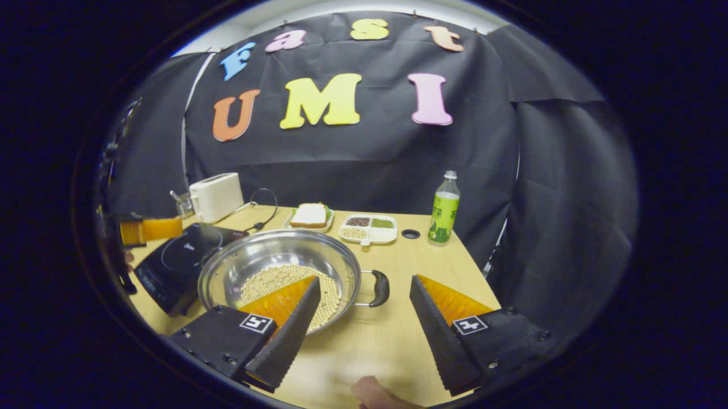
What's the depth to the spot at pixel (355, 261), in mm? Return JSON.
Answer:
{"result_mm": 288}
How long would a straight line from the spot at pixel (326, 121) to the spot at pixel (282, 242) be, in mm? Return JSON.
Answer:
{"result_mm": 603}
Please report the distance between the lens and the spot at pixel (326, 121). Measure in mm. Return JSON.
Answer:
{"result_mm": 687}
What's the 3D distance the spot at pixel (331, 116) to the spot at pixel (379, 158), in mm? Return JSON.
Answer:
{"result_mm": 293}
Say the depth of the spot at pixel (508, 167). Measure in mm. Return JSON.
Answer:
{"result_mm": 665}
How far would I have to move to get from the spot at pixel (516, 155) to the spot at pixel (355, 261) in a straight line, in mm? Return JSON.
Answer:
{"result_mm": 914}
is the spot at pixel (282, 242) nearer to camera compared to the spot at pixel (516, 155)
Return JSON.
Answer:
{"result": true}
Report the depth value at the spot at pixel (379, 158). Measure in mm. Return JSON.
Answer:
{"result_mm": 726}
